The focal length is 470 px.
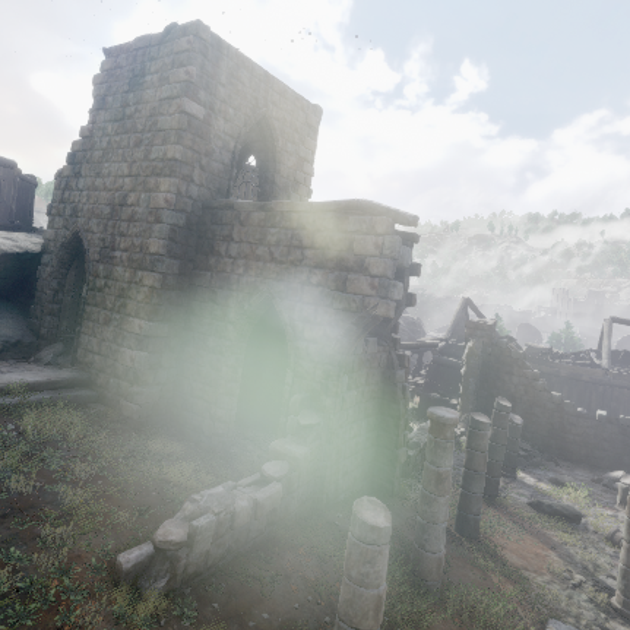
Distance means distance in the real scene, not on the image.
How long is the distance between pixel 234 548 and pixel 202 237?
7.64m

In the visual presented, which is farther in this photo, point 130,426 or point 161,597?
point 130,426

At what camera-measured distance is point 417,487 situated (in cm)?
1484

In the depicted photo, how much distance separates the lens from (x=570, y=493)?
17.8m

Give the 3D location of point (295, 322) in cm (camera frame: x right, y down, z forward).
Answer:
(-44, 12, 1078)

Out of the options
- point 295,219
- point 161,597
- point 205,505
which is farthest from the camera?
point 295,219

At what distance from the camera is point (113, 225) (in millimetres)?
13016

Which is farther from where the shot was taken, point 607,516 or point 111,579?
point 607,516

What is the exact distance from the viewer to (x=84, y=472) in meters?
8.79

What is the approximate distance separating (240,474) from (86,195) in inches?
367

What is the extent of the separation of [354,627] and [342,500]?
557 centimetres

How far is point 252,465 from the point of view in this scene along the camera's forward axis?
11.6 metres

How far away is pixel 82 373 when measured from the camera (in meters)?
13.2

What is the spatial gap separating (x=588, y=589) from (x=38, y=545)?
437 inches

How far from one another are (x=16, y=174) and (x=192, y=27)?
1640 cm

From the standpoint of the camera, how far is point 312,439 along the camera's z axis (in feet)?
32.7

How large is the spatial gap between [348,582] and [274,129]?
1248 centimetres

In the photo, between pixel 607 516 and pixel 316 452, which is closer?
pixel 316 452

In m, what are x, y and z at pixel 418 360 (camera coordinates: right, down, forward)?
(7.92, 3.28, 36.28)

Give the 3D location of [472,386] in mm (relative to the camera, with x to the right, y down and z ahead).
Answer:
(7637, 3344, 23125)

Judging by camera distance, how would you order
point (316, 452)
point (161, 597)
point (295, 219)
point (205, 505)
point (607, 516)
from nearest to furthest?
point (161, 597), point (205, 505), point (316, 452), point (295, 219), point (607, 516)

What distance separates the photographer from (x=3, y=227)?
23013 millimetres

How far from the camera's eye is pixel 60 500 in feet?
26.5
